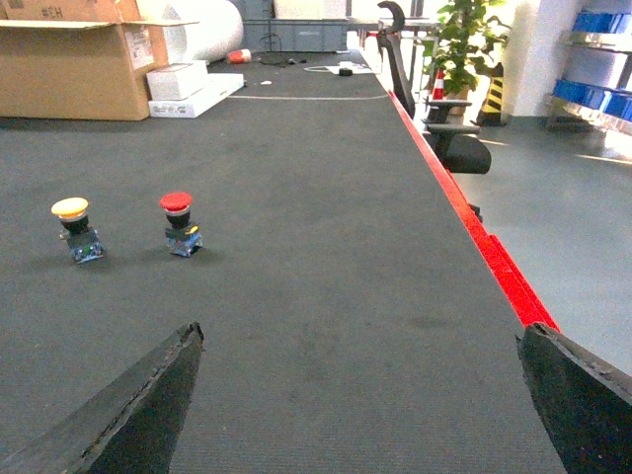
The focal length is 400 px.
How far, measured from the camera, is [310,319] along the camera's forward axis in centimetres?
42.5

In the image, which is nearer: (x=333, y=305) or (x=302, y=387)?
(x=302, y=387)

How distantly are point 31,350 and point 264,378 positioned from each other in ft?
0.764

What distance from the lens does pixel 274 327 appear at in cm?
41.5

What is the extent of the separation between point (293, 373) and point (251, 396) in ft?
0.140

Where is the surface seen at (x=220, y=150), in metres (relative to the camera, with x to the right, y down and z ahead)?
(-0.236, -0.224, 0.926)

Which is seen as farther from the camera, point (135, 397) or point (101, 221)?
point (101, 221)

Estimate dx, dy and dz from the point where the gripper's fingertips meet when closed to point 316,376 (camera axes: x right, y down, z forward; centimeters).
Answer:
(-1.4, 9.6, 26.0)

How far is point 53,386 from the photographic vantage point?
34.8 centimetres

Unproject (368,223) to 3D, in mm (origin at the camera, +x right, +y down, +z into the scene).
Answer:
(74, -35, 625)

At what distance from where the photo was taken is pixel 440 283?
0.486 m

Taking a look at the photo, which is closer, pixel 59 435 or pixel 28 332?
pixel 59 435

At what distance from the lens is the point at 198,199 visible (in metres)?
0.689

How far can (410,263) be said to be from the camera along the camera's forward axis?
1.729 feet

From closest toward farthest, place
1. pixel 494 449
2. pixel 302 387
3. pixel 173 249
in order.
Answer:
pixel 494 449 → pixel 302 387 → pixel 173 249

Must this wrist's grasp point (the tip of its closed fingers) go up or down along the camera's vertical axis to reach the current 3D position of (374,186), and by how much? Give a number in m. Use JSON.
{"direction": "up", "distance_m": 0.138}

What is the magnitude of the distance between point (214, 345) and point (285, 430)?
118mm

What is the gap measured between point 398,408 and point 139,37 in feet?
3.910

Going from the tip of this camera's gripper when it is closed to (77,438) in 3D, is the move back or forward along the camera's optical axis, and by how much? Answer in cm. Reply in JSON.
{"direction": "back", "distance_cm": 3.8}

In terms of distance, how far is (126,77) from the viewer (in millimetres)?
1071

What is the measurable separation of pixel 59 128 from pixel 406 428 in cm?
116.6

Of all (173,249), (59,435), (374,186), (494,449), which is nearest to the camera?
(59,435)

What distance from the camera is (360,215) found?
0.650 meters

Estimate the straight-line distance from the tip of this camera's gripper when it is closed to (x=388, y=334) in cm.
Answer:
32.0

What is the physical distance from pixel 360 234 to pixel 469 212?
8.11 inches

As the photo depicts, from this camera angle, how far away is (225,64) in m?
2.200

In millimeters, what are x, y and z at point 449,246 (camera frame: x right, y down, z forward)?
(183, 0, 565)
